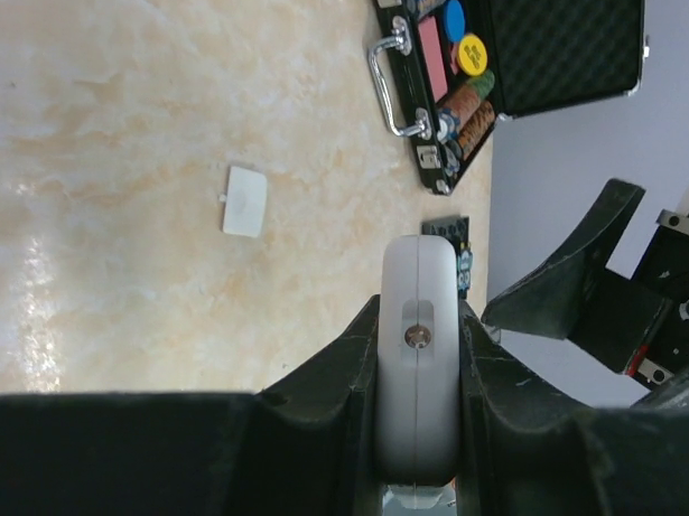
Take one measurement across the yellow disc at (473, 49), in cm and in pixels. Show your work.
Actual span ≈ 5.3 cm
Endpoints: (473, 35), (473, 75)
Apparent span = 75 - 35 = 40 px
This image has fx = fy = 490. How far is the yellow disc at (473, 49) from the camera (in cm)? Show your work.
Distance = focal length · actual span / apparent span = 490 · 5.3 / 40 = 64.9 cm
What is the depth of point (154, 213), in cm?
30.0
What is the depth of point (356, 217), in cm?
49.4
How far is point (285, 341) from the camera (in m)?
0.41
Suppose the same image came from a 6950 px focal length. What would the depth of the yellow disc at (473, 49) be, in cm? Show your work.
Distance = focal length · actual span / apparent span = 6950 · 5.3 / 40 = 920.9 cm
